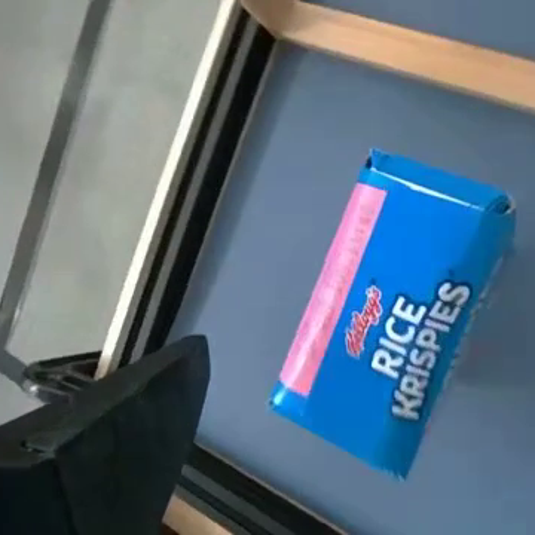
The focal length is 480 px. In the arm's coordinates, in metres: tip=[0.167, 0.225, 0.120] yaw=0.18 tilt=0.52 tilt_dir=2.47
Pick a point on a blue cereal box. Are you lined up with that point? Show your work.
Blue cereal box: pixel (422, 238)
Where the gripper would land: (390, 353)
Gap right in the picture ≈ 0.008 m
Gap up in the picture ≈ 0.027 m
Picture right, in the arm's axes = (cos(yaw), sin(yaw)) = (cos(0.18), sin(0.18)) = (0.984, 0.179)
Picture up, in the arm's axes = (-sin(yaw), cos(yaw)) = (-0.179, 0.984)
Move = gap right * picture right + gap up * picture up = 0.008 * (0.984, 0.179) + 0.027 * (-0.179, 0.984) = (0.003, 0.028) m
New position = tip + move = (0.167, 0.225) + (0.003, 0.028) = (0.170, 0.253) m
Length of the move = sqrt(0.003^2 + 0.028^2) = 0.028 m
Lined up (within 0.02 m)? 0.028 >= 0.02, so no
